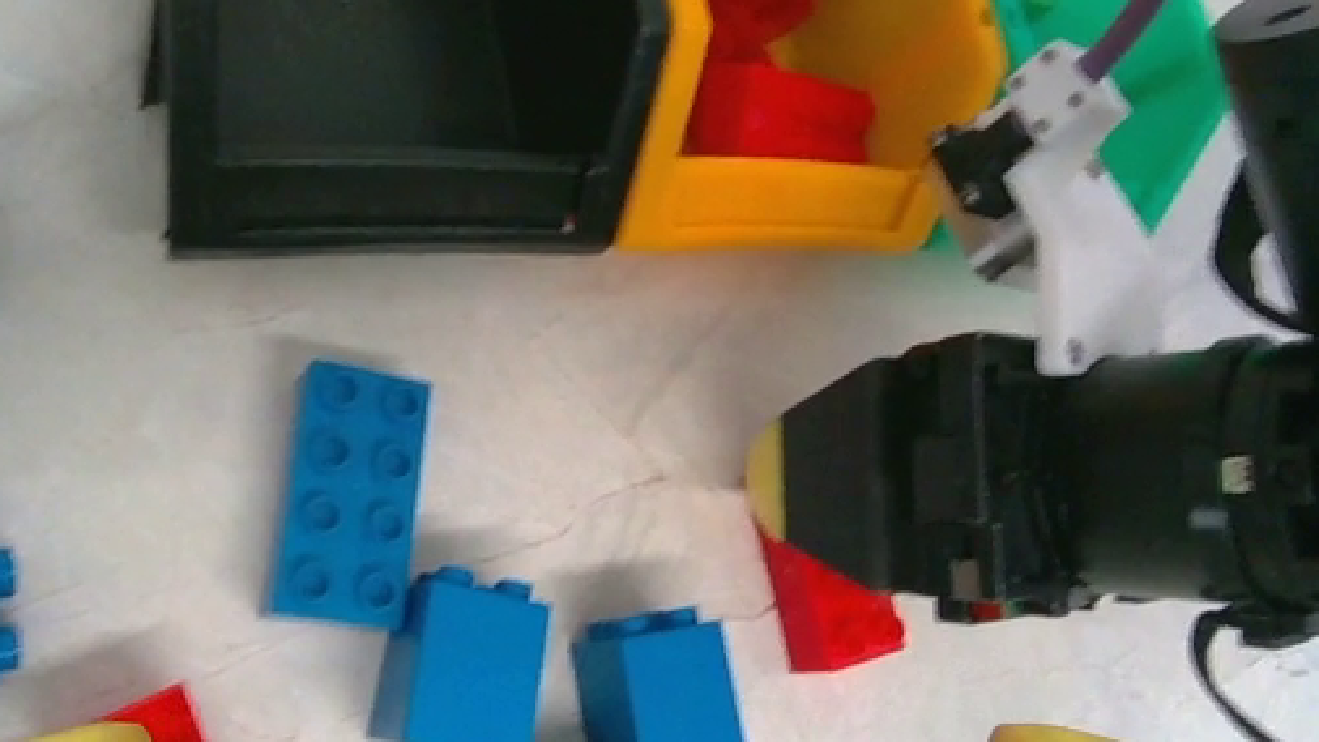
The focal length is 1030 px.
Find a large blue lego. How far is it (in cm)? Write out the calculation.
Location: (359, 437)
Edge pixels: (335, 619), (370, 371)
Apparent size = √((370 − 335)² + (619 − 371)²) = 250 px
Physical size ≈ 6.2 cm
Depth = focal length × physical size / apparent size = 1030 × 6.2 / 250 = 25.5 cm
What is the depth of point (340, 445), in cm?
25.4
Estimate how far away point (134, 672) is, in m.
0.240
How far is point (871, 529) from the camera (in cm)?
25.9
